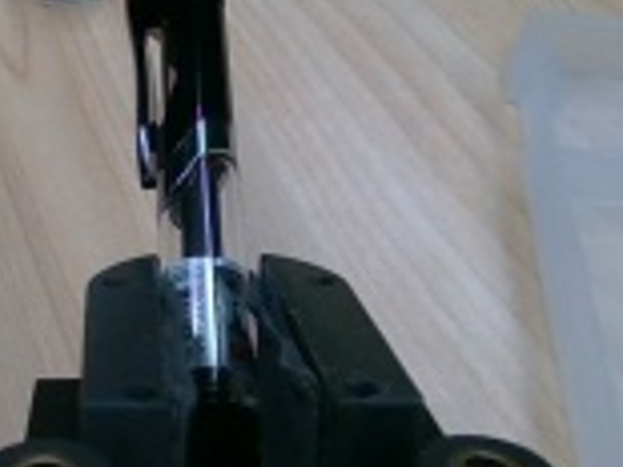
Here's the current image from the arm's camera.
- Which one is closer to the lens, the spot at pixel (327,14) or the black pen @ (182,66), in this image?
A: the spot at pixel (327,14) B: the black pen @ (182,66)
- B
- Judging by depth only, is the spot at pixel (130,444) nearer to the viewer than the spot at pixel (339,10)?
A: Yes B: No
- A
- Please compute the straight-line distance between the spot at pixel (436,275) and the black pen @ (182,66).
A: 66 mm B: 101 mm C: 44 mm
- B
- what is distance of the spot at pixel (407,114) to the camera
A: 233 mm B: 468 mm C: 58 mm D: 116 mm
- A
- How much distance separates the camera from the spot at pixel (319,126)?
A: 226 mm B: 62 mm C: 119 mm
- A
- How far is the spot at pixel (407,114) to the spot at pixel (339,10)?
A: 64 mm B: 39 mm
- B
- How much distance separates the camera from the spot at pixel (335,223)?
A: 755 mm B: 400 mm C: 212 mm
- C
